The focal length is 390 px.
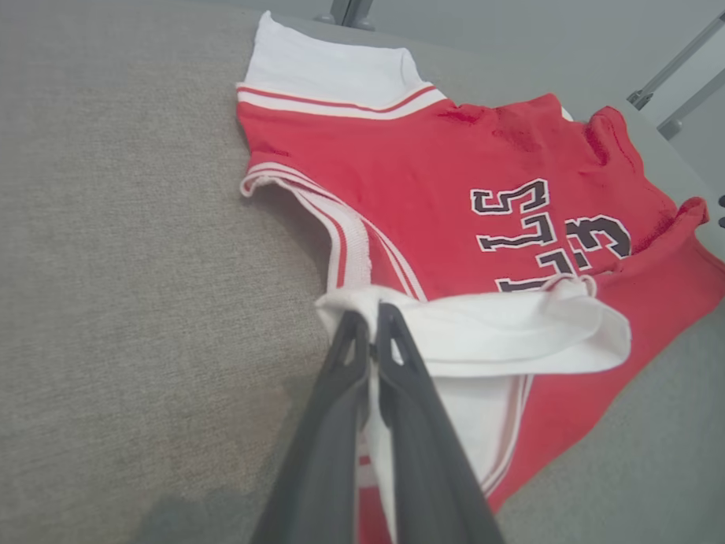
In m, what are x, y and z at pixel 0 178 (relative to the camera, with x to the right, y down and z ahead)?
(-0.144, -0.037, 0.153)

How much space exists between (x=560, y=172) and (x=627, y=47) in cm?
88.7

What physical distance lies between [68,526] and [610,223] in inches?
13.71

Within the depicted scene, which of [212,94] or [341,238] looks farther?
[212,94]

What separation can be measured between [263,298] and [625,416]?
22.1 cm

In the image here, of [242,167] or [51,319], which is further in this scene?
[242,167]

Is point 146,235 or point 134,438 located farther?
point 146,235

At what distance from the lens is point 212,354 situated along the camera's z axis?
151 millimetres

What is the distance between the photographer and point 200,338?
15.2 cm

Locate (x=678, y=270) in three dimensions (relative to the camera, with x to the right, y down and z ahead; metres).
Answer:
(0.263, -0.001, 0.307)

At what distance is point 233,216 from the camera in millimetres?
182

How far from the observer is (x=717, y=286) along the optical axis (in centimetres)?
32.4

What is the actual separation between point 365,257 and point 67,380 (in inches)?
4.64

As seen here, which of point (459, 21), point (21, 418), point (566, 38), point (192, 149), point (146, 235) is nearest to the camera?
point (21, 418)

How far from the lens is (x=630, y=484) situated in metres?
0.209

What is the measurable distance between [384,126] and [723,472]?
0.325m

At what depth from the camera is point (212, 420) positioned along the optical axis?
0.142 metres

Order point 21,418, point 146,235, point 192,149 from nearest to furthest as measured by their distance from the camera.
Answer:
point 21,418, point 146,235, point 192,149

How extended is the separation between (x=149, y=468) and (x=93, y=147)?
0.138 metres

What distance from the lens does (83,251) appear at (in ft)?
0.496

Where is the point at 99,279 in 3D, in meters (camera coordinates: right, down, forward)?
(-0.099, 0.003, 0.148)

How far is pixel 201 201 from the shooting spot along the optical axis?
0.591 feet

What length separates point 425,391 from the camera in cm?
7.4
